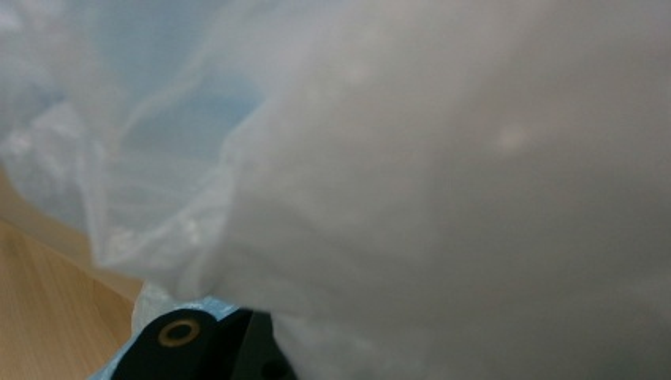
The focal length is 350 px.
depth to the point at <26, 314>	36cm.
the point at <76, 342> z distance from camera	34cm.
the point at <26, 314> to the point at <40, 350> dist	5cm.
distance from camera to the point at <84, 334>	35cm.
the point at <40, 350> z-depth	34cm.
